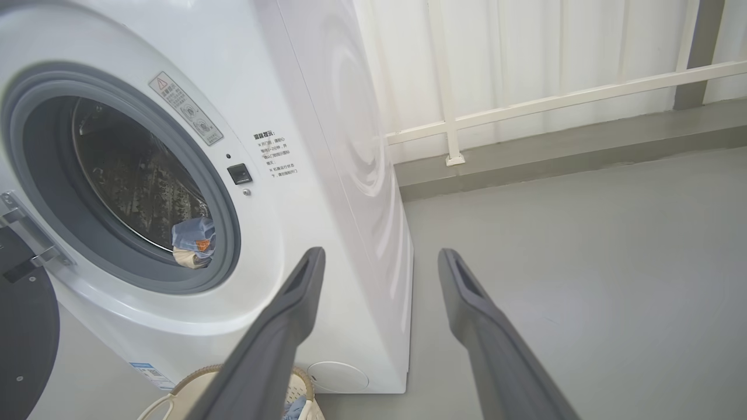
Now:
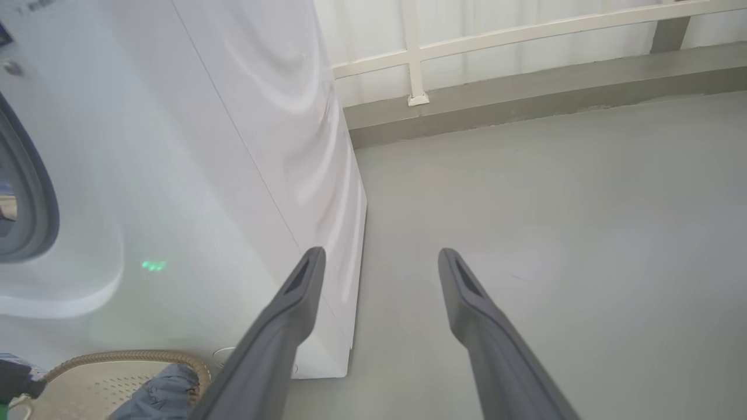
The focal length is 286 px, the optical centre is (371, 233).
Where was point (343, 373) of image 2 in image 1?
[403, 390]
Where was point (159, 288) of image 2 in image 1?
hidden
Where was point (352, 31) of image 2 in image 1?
[400, 108]
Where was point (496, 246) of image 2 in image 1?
[528, 291]
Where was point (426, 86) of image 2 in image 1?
[461, 147]
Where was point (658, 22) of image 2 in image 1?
[676, 86]
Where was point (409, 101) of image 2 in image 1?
[447, 162]
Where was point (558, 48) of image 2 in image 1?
[582, 111]
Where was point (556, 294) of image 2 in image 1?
[580, 333]
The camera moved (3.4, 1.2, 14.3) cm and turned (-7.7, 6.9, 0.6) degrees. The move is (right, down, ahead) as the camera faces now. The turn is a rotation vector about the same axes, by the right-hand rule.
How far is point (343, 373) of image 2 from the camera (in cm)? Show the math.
Match in image 1: (403, 390)
Lens distortion: small
With the camera's turn undone = (403, 390) rotated by (7.7, -6.9, -0.6) degrees = (369, 342)
Parallax in y = 342 - 373 = -31 px
Pixels from centre = 342 - 233 = 109 px
Depth = (focal length * move down - pixels from centre * move ahead) / parallax = (286 * 1.2 - 109 * 14.3) / (-31) = (343.2 - 1558.7) / (-31) = -1215.5 / (-31) = 39.2 cm
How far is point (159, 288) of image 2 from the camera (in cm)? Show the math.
Match in image 1: hidden, so can't triangulate
Depth by eye ≈ 27.3 cm
